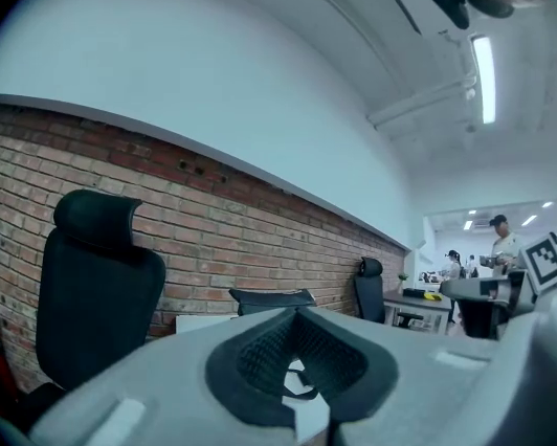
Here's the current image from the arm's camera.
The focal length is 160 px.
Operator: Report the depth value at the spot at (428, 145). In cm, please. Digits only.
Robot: 188.5
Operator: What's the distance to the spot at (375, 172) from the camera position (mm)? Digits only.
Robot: 1382
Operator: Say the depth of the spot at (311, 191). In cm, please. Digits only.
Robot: 83.7
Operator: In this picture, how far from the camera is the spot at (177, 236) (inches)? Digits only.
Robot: 23.5
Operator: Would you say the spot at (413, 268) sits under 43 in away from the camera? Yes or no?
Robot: no
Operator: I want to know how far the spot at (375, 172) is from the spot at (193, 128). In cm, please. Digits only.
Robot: 155.4
